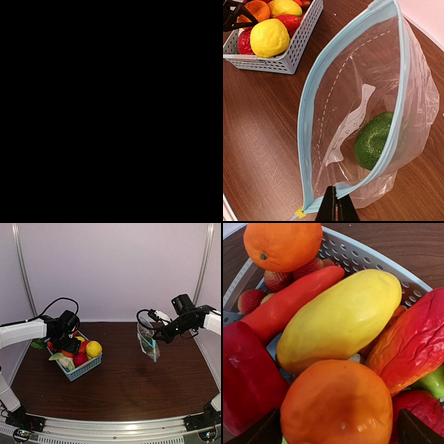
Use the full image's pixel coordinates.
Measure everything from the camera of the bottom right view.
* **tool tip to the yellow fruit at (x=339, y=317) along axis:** 3 cm
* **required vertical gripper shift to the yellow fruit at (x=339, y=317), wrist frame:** 6 cm up
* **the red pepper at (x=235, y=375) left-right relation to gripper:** left
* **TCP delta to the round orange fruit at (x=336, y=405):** 0 cm to the left, 3 cm up and 1 cm back
